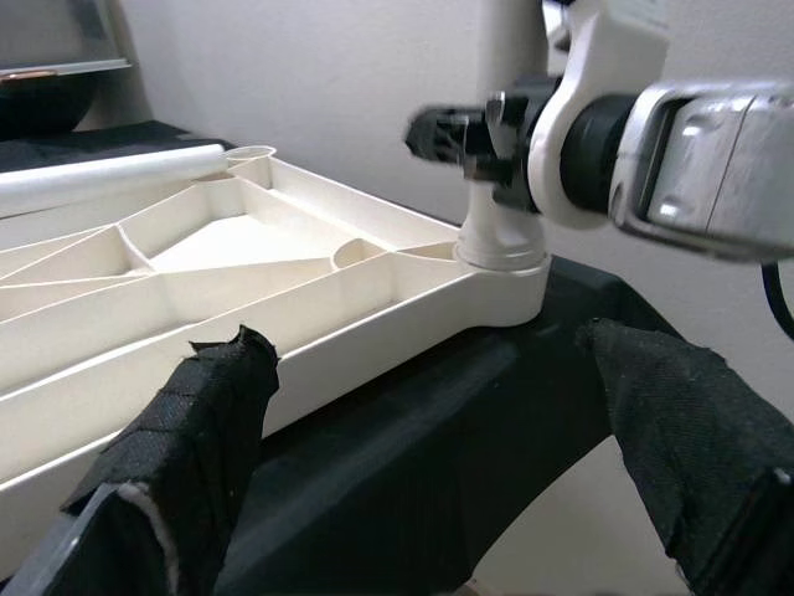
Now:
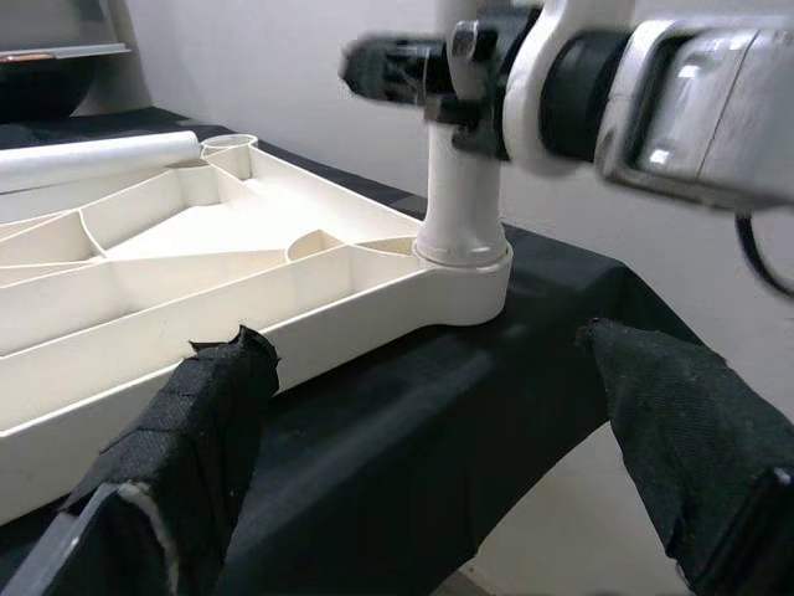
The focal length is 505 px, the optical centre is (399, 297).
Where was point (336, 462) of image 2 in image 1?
[382, 466]
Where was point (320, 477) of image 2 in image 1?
[369, 481]
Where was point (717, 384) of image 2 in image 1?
on the gripper
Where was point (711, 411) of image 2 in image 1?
on the gripper
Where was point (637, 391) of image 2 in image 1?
on the gripper
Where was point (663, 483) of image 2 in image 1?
on the gripper
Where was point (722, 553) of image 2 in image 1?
on the gripper
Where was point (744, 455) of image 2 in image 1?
on the gripper
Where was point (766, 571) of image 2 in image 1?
on the gripper
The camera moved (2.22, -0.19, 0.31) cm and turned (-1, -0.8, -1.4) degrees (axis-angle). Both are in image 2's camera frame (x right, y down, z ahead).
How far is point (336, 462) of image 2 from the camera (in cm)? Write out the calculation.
In image 1: (382, 466)
Lens distortion: small
Corrected for the turn = (382, 466) rotated by (1, 0.8, 1.4) degrees = (385, 456)
Shift in x = 385 - 336 = 49 px
Pixels from centre = 385 - 399 = -14 px
Depth = (focal length * move right - pixels from centre * move ahead) / shift = (505 * 2.22 - (-14) * 0.31) / 49 = (1121.1 - (-4.34)) / 49 = 1125.44 / 49 = 23.0 cm
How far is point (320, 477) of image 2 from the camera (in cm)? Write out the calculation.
In image 1: (369, 481)
Lens distortion: small
Corrected for the turn = (369, 481) rotated by (1, 0.8, 1.4) degrees = (372, 470)
Shift in x = 372 - 320 = 52 px
Pixels from centre = 372 - 399 = -27 px
Depth = (focal length * move right - pixels from centre * move ahead) / shift = (505 * 2.22 - (-27) * 0.31) / 52 = (1121.1 - (-8.37)) / 52 = 1129.47 / 52 = 21.7 cm
